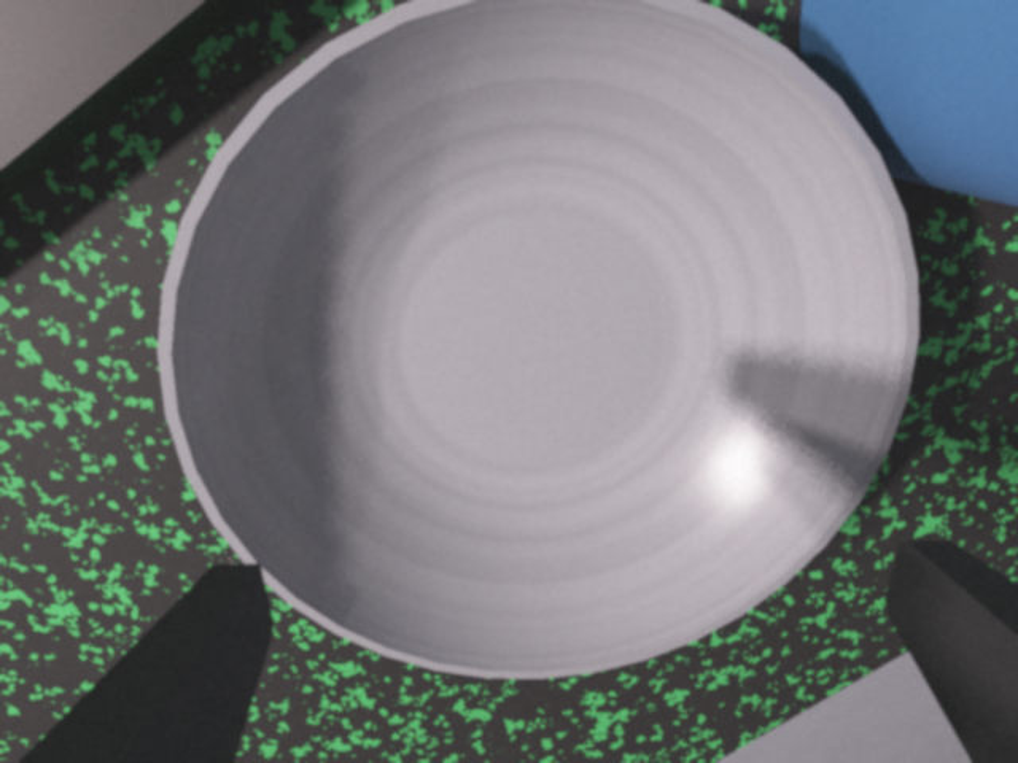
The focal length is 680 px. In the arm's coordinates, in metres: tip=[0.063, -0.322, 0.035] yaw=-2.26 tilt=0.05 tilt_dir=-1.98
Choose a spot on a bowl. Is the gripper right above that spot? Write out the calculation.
Bowl: at (538, 331)
Spot straight below the gripper: (519, 324)
Offset right in the image ≈ 0.006 m
Offset up in the image ≈ -0.003 m
Image right, in the arm's axes = (cos(yaw), sin(yaw)) = (cos(-2.26), sin(-2.26)) = (-0.636, -0.772)
Image up, in the arm's axes = (-sin(yaw), cos(yaw)) = (0.772, -0.636)
Move = offset right × image right + offset up × image up = 0.006 × (-0.636, -0.772) + (-0.003) × (0.772, -0.636) = (-0.006, -0.003) m
Target = tip + move = (0.063, -0.322) + (-0.006, -0.003) = (0.057, -0.325) m
Length of the move = √((-0.006)² + (-0.003)²) = 0.007 m
Lined up (within 0.02 m)? 0.007 < 0.02, so yes
